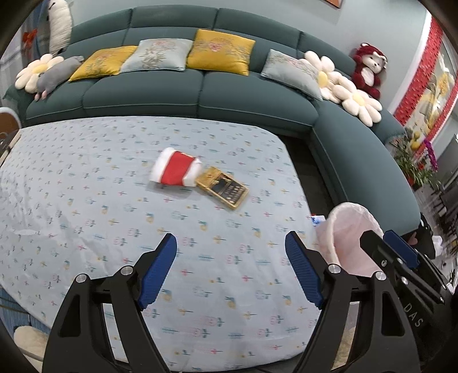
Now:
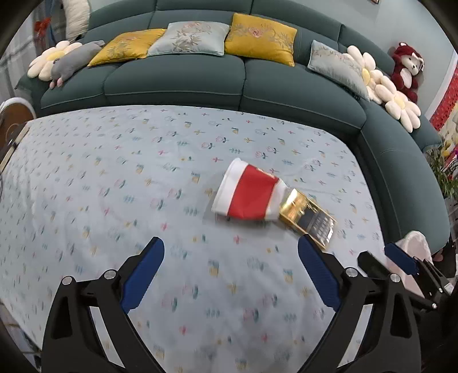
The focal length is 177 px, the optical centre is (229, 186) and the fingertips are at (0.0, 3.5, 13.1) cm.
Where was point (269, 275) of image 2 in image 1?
[188, 223]
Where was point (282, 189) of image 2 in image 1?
[196, 164]
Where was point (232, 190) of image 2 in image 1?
[163, 167]
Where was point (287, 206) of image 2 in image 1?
[203, 177]
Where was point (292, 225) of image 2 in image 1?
[207, 190]
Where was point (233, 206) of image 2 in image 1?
[163, 178]
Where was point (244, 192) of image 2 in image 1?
[170, 168]
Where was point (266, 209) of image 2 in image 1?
[184, 178]
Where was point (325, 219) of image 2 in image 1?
[236, 187]
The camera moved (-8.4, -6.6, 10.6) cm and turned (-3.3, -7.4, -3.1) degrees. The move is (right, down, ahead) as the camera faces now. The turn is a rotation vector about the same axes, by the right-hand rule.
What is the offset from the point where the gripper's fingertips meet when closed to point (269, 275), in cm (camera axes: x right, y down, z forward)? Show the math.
Same point in image 1: (188, 223)
Lens distortion: too large to triangulate
Depth by eye ≈ 19.6 cm
Right of the camera ≈ 4.9 cm
Down from the camera ≈ 11.0 cm
Offset = (right, down, depth) − fingertips = (4.9, 11.0, 19.6) − (0.0, 3.5, 13.1) = (4.9, 7.5, 6.5) cm
Between the fingers? no
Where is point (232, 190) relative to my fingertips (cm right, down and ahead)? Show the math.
Same point in image 1: (163, 167)
Lens distortion: too large to triangulate
Depth by eye ≈ 22.1 cm
Right of the camera = (x − centre x) × depth ÷ focal length = (232 − 229) × 22.1 ÷ 177 = 0.4 cm
Down from the camera = (y − centre y) × depth ÷ focal length = (190 − 186) × 22.1 ÷ 177 = 0.5 cm
Offset = (right, down, depth) − fingertips = (0.4, 0.5, 22.1) − (0.0, 3.5, 13.1) = (0.4, -3.0, 9.0) cm
Between the fingers? no
